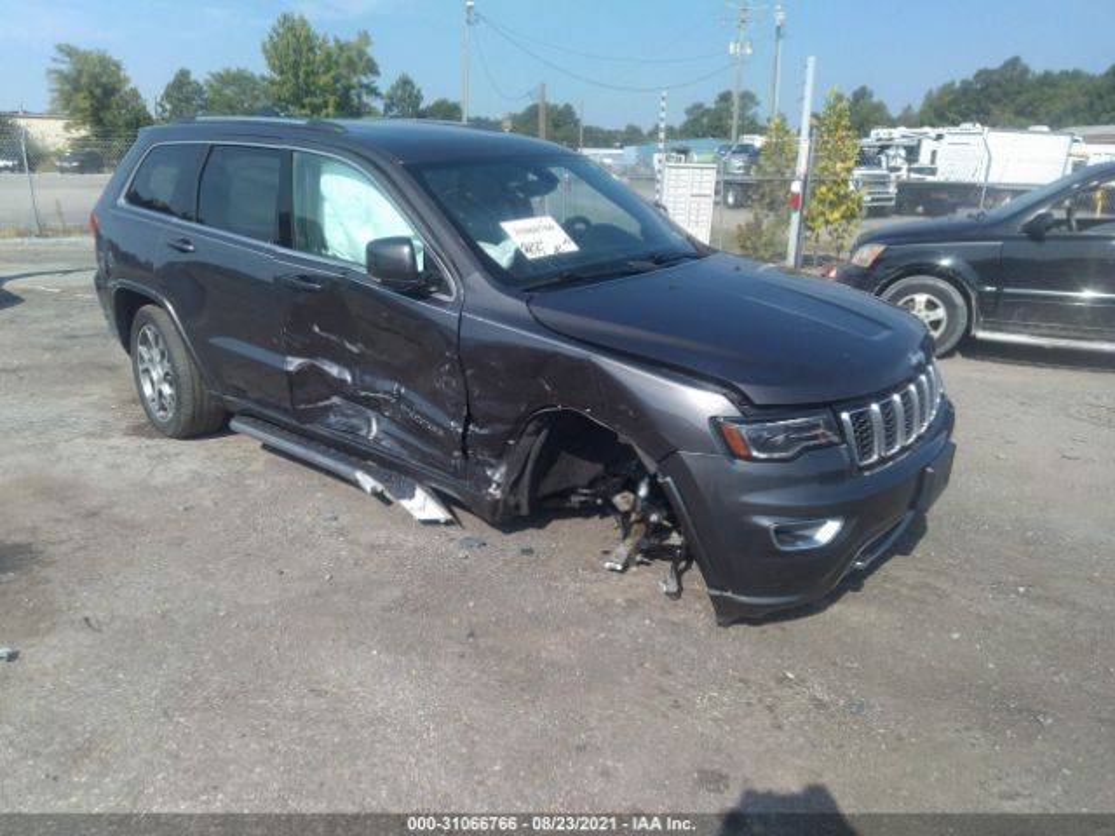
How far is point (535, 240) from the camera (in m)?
4.06
